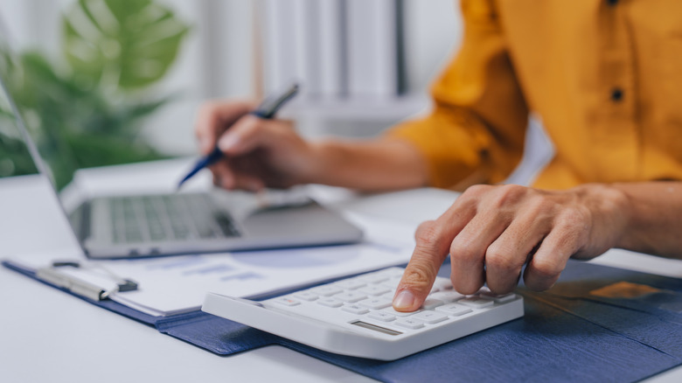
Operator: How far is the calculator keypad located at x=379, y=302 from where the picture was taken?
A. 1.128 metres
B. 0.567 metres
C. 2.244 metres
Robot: B
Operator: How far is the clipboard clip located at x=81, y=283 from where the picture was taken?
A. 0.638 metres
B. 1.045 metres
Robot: A
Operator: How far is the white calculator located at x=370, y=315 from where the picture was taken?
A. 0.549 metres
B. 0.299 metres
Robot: A
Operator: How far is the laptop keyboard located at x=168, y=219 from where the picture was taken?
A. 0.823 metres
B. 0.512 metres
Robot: A
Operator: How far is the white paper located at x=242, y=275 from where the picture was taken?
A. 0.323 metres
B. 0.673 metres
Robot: B
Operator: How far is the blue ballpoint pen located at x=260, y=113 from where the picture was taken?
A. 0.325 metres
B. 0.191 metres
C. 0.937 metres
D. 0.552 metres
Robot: C
